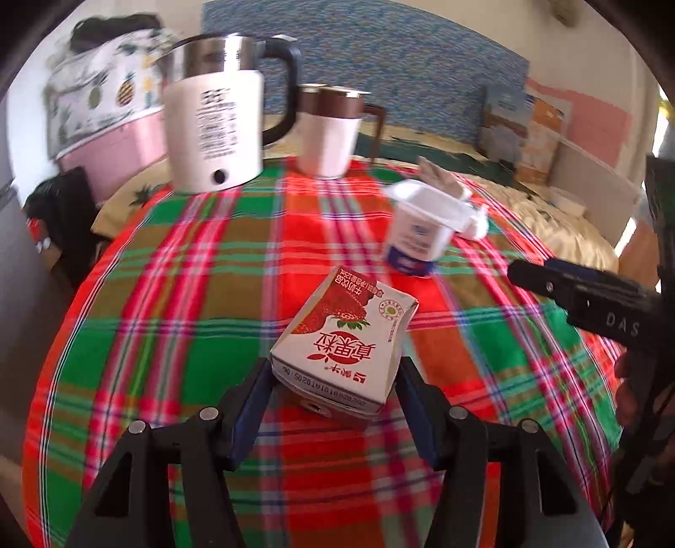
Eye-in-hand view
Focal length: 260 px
**Scanning the photo from top to bottom, do you reach the white electric kettle after the yogurt cup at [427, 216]?
[A] yes [B] no**
[B]

**Someone ordered these by distance from the lens, farthest first: the yogurt cup, then the brown-and-white mug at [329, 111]. Is that correct or wrong?
[A] wrong [B] correct**
[A]

**In a pixel editor, which arrow, right or left, would you hold to drag a marker placed on the white electric kettle over to the yogurt cup?
[A] right [B] left**
[A]

**To push the white electric kettle toward the brown-and-white mug, should I put my hand on the left or right side of the white electric kettle, as seen from the camera?
[A] left [B] right**
[A]

**If a printer prints this photo starting from its bottom edge, which of the white electric kettle or the yogurt cup gets printed first?
[A] the white electric kettle [B] the yogurt cup**
[B]

**If this photo were converted to a disparity image with closer points shown lighter, which would be darker, the brown-and-white mug or the yogurt cup?
[A] the brown-and-white mug [B] the yogurt cup**
[A]

